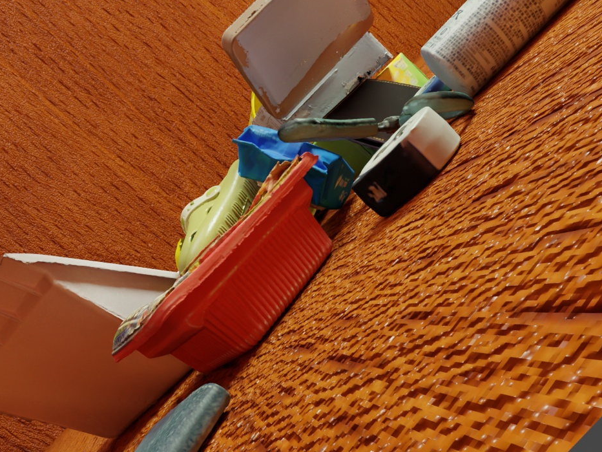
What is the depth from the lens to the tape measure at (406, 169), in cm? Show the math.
Edge pixels: (446, 121), (366, 205)
Real size across the view ≈ 7.5 cm
Size in the image = √((446 - 366)² + (205 - 121)²) = 116 px
Focal length ≈ 590 px
Distance from the camera = focal length · real size / size in the image = 590 · 7.5 / 116 = 38.1 cm
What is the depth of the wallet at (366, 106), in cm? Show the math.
Edge pixels: (403, 83), (360, 143)
Real size across the view ≈ 8.2 cm
Size in the image = √((403 - 360)² + (143 - 83)²) = 74 px
Distance from the camera = focal length · real size / size in the image = 590 · 8.2 / 74 = 65.4 cm
